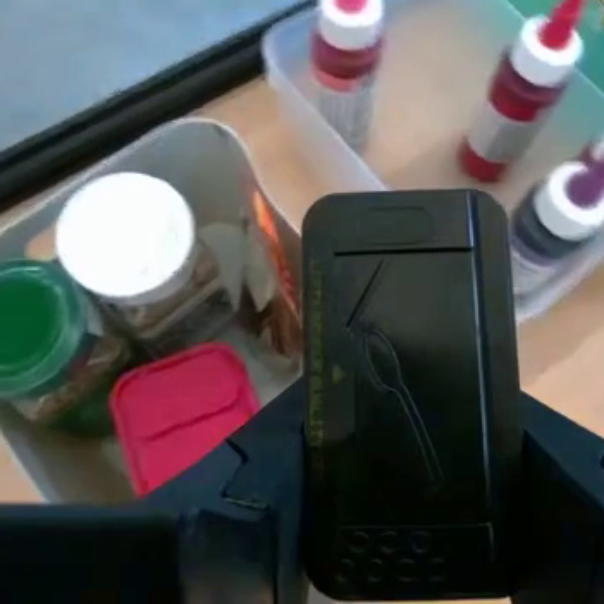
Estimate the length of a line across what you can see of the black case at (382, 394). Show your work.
Actual span ≈ 2.9 cm
Endpoints: (307, 394), (518, 394)
Span in the image = 518 - 307 = 211 px
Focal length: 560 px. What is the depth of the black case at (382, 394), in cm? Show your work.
Distance from the camera = focal length · actual span / span in the image = 560 · 2.9 / 211 = 7.7 cm
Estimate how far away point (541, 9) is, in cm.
37.4
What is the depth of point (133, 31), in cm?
135.3
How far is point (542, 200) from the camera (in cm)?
22.5
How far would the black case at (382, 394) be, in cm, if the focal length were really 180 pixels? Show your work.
Distance from the camera = focal length · actual span / span in the image = 180 · 2.9 / 211 = 2.5 cm
